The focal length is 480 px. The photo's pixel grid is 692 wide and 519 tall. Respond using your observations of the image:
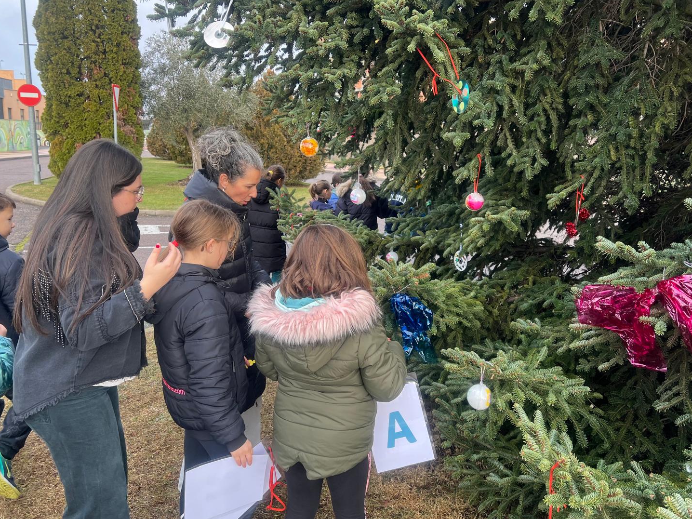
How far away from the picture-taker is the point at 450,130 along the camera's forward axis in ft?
8.92

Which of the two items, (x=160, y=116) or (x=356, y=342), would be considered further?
(x=160, y=116)

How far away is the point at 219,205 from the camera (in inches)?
95.9

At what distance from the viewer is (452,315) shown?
2398 millimetres

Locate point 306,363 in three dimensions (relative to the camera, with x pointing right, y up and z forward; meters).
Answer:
(-0.16, -0.41, 1.90)

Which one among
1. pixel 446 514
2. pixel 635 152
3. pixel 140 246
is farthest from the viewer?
pixel 140 246

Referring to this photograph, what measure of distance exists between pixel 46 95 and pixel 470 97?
16.3m

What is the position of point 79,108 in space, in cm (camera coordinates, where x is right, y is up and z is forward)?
(-822, 467, 1484)

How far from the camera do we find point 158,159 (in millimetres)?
32714

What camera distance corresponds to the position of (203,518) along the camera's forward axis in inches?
84.3

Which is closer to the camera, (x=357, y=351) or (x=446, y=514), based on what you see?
(x=357, y=351)

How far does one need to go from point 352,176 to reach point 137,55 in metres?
14.5

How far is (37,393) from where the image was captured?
72.9 inches

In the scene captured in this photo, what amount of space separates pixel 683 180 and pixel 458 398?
72.0 inches

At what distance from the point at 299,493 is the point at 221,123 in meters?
18.6

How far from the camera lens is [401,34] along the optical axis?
7.42ft

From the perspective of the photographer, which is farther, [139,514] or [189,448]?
[139,514]

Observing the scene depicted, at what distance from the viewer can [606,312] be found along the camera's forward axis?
70.7 inches

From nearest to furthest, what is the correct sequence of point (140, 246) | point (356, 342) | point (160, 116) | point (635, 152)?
1. point (356, 342)
2. point (635, 152)
3. point (140, 246)
4. point (160, 116)

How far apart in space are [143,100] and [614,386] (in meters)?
19.7

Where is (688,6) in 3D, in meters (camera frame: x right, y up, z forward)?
(1.61, 1.19, 2.23)

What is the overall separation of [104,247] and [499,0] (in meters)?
2.38

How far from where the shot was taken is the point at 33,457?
3.41 m
